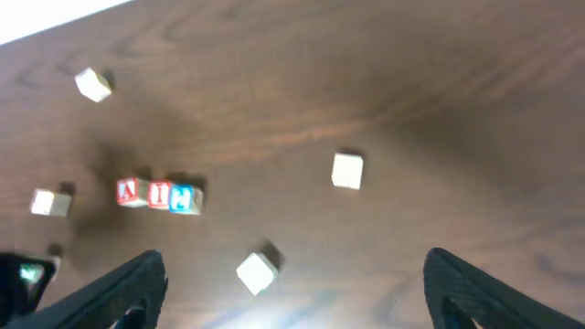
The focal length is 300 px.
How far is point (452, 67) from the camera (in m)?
0.376
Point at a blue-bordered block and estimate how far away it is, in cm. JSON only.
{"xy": [186, 196], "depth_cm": 36.5}
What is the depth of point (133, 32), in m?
0.502
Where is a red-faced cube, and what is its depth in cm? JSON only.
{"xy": [159, 191], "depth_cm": 37.5}
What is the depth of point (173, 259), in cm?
37.9
